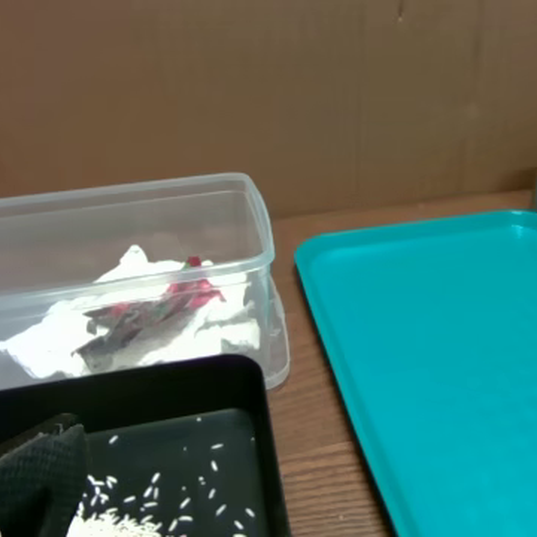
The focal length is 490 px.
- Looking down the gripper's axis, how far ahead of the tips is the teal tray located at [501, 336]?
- 25.8 cm.
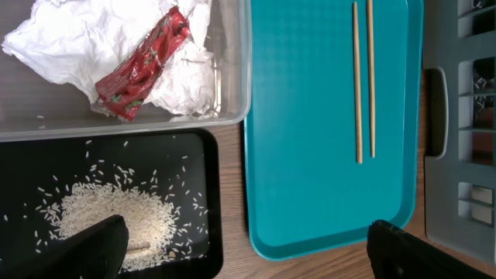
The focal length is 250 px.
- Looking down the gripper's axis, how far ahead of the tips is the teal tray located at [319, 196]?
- 23.9 cm.
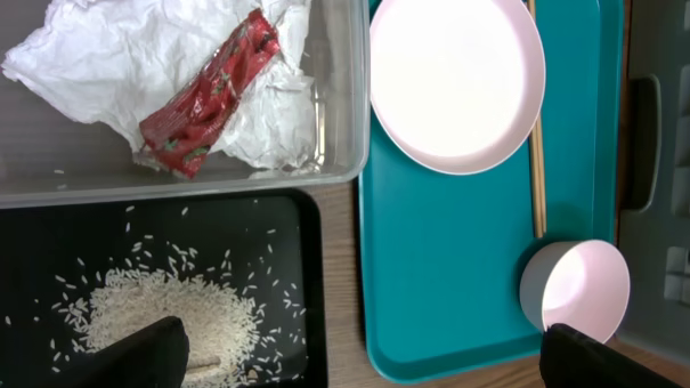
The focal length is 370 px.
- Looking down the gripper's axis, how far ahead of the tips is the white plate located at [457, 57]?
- 31.1 cm.
